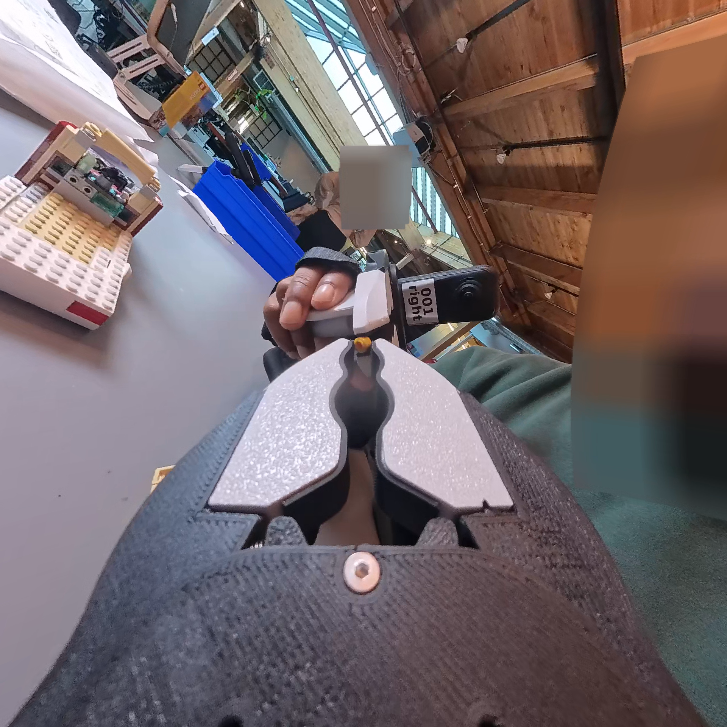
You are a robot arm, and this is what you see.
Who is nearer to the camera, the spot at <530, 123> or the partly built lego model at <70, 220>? the partly built lego model at <70, 220>
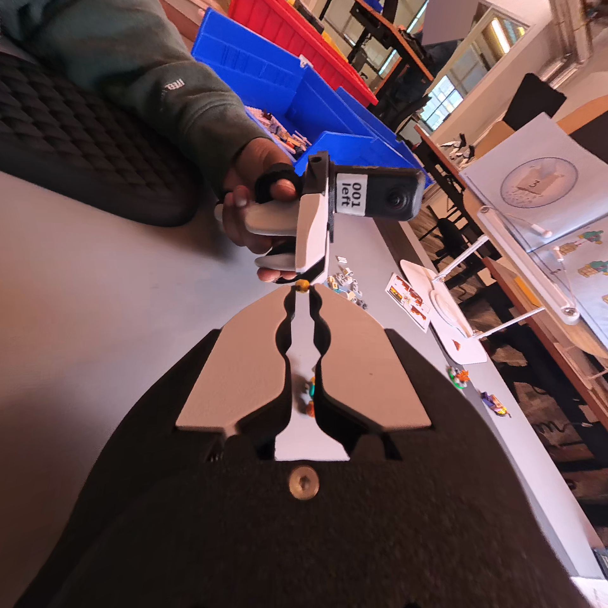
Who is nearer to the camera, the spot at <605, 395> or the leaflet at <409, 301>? the leaflet at <409, 301>
